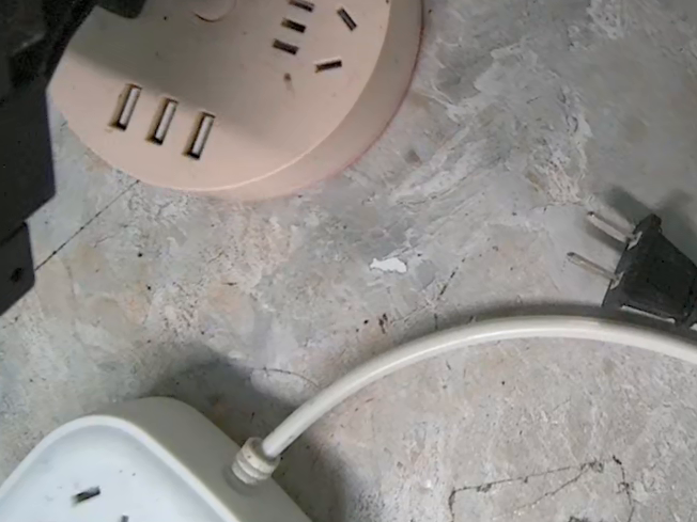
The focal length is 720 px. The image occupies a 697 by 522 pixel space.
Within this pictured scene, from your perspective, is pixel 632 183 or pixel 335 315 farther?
pixel 335 315

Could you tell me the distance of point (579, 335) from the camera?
0.212 meters

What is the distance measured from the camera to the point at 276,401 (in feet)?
0.819

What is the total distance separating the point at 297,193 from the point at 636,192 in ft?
0.358

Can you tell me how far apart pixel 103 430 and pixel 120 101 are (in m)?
0.087

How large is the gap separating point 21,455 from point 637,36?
0.233 meters

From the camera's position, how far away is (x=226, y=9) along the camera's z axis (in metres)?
0.223

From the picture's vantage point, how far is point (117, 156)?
23.7cm

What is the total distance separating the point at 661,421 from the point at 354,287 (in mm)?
103

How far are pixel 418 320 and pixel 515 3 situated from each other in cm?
10.0

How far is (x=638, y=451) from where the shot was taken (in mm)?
211

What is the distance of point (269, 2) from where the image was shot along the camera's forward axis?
8.63 inches

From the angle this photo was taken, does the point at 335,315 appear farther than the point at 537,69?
Yes

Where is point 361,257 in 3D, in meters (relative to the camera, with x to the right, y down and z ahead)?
(0.006, -0.002, 0.240)

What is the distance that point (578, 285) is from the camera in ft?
0.711

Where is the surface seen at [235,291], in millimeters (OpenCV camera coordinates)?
(-32, 8, 255)

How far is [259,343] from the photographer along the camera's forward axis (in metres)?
0.252

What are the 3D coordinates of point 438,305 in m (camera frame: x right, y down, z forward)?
(0.030, 0.013, 0.232)

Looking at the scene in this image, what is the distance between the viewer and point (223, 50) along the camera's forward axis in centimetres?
22.4

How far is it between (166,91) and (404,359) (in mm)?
101
